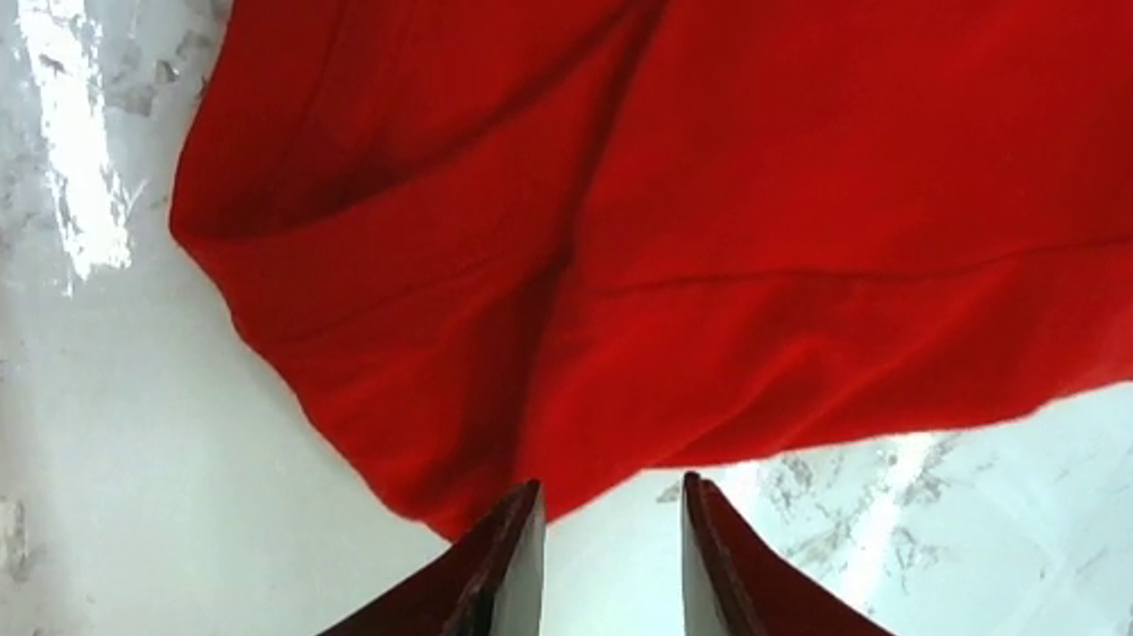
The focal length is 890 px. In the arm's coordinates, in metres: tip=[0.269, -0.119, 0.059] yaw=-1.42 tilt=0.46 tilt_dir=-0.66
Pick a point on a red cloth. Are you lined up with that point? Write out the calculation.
Red cloth: pixel (757, 148)
Going straight down, the gripper lands at: (544, 387)
Error right in the image ≈ 0.046 m
Error up in the image ≈ 0.043 m
Image right, in the arm's axes = (cos(yaw), sin(yaw)) = (cos(-1.42), sin(-1.42)) = (0.150, -0.989)
Image up, in the arm's axes = (-sin(yaw), cos(yaw)) = (0.989, 0.150)
Move = error right × image right + error up × image up = 0.046 × (0.150, -0.989) + 0.043 × (0.989, 0.150) = (0.049, -0.039) m
Goal = tip + move = (0.269, -0.119) + (0.049, -0.039) = (0.318, -0.158) m
Length of the move = √(0.049² + (-0.039)²) = 0.063 m
Lined up (within 0.02 m)? 0.063 ≥ 0.02, so no
